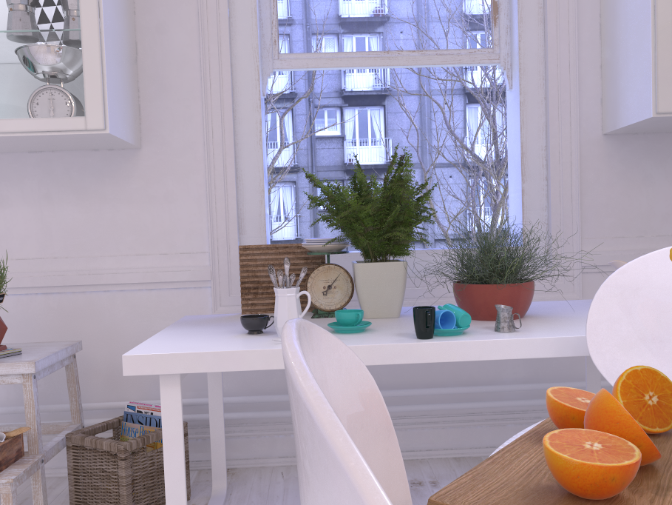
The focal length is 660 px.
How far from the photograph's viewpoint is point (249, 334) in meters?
1.79

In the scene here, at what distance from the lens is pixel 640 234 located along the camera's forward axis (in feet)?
8.51

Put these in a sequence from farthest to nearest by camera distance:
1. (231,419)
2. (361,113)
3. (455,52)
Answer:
1. (361,113)
2. (455,52)
3. (231,419)

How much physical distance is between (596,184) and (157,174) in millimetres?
1716

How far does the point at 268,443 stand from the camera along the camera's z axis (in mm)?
2563

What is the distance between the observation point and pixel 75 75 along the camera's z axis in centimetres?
213

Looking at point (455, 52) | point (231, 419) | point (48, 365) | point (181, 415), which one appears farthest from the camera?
point (455, 52)

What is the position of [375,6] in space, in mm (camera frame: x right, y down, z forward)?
(163, -999, 2684)

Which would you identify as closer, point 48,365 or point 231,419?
point 48,365

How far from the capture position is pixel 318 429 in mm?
233

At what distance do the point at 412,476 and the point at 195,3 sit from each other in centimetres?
194

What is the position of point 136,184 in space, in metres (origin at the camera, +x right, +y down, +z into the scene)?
(-0.77, -0.26, 2.53)

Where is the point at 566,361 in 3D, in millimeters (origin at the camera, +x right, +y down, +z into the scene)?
(921, 436, 2601)

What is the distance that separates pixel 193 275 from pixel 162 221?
0.24 meters

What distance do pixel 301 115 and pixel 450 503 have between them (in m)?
5.51

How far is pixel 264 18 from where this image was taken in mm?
2658

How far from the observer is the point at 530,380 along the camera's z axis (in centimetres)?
260

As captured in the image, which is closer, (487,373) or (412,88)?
(487,373)

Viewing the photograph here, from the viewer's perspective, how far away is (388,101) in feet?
19.3

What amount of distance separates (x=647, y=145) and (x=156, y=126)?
1921 millimetres

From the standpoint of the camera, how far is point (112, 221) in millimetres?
2535

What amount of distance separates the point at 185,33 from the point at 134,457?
5.08 ft

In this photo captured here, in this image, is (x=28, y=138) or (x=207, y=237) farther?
(x=207, y=237)
